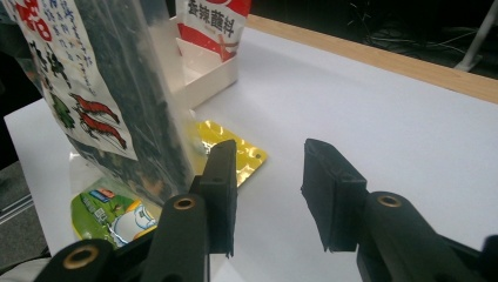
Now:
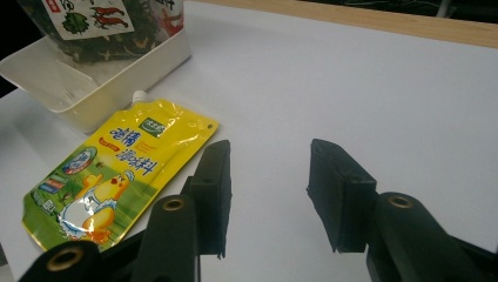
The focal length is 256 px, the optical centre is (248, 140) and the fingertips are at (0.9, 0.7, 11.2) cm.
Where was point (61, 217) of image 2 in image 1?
[112, 228]
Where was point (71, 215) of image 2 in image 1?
[121, 227]
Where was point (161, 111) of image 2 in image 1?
[209, 132]
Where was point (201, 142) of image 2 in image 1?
[249, 172]
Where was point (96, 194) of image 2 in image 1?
[147, 210]
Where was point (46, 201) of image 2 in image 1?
[97, 209]
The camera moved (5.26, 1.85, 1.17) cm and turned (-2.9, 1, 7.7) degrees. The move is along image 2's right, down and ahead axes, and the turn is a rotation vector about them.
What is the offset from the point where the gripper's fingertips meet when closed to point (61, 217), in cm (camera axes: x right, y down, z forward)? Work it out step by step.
Match in image 1: (112, 228)
Lens distortion: small
With the camera's turn undone = (112, 228) rotated by (2.9, -1, -7.7) degrees = (121, 232)
Disparity in x = 121 − 61 = 60 px
Pixels from centre = 121 − 248 = -127 px
Depth = (focal length × move right − pixels from centre × move ahead) ÷ disparity = (256 × 5.26 − (-127) × 1.17) ÷ 60 = (1346.56 − (-148.59)) ÷ 60 = 1495.15 ÷ 60 = 24.9 cm
Right of the camera ≈ -18.4 cm
Down from the camera ≈ 7.6 cm
Offset = (right, down, depth) − fingertips = (-18.4, 7.6, 24.9) − (0.9, 0.7, 11.2) = (-19.3, 6.9, 13.7) cm
Between the fingers? no
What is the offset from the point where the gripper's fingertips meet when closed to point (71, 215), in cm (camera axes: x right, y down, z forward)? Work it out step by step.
Match in image 1: (121, 227)
Lens distortion: small
With the camera's turn undone = (121, 227) rotated by (2.9, -1, -7.7) degrees = (130, 230)
Disparity in x = 130 − 71 = 59 px
Pixels from centre = 130 − 248 = -118 px
Depth = (focal length × move right − pixels from centre × move ahead) ÷ disparity = (256 × 5.26 − (-118) × 1.17) ÷ 59 = (1346.56 − (-138.06)) ÷ 59 = 1484.62 ÷ 59 = 25.2 cm
Right of the camera ≈ -17.6 cm
Down from the camera ≈ 7.5 cm
Offset = (right, down, depth) − fingertips = (-17.6, 7.5, 25.2) − (0.9, 0.7, 11.2) = (-18.5, 6.8, 14.0) cm
Between the fingers? no
